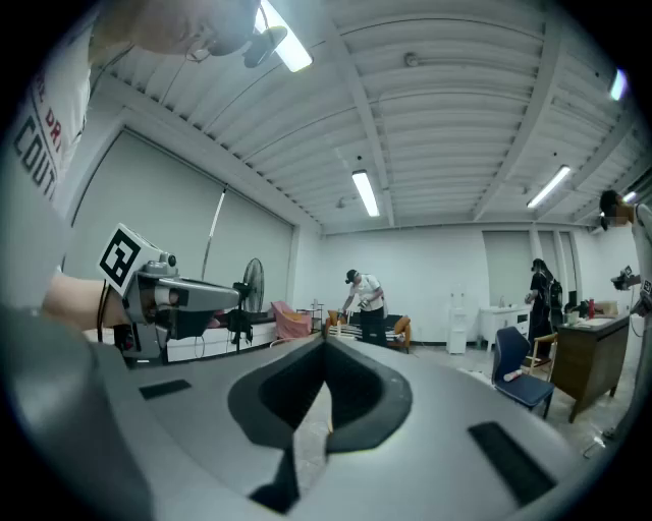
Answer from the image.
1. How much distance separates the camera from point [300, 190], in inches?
~107.8 inches
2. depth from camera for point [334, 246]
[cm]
~415.9 centimetres
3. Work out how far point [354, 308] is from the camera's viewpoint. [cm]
~356.3 centimetres
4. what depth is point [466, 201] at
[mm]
~2377 millimetres
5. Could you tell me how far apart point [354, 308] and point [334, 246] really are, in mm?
~1707 millimetres
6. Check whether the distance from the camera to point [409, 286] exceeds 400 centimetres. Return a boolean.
False
